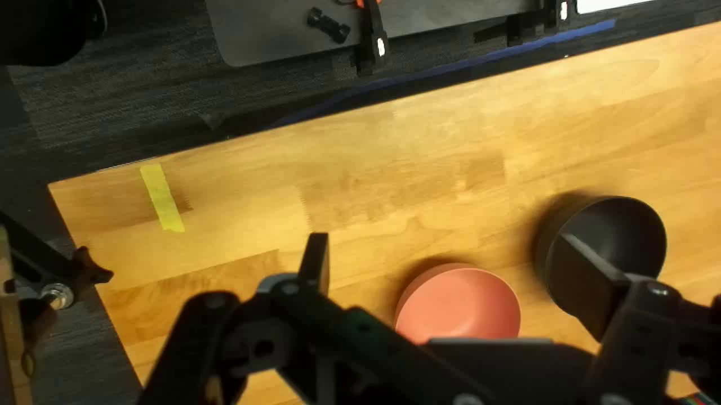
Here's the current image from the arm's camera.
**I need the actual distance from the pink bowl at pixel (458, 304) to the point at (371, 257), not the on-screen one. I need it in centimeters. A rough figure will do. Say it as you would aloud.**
fifteen centimetres

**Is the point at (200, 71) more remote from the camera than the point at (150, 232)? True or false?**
true

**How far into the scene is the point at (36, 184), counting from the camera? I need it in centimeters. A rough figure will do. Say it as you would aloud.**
one hundred twenty-five centimetres

